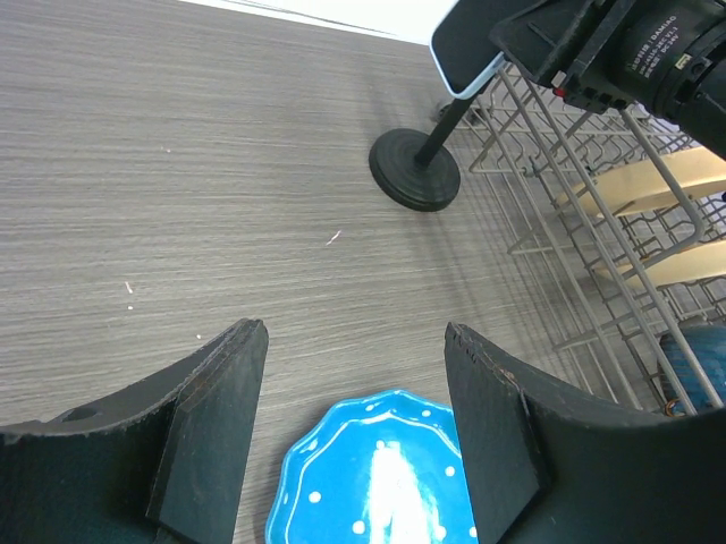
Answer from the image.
[request] my fingertips and the phone near (466,52), less than 20 cm apart?
[reply] no
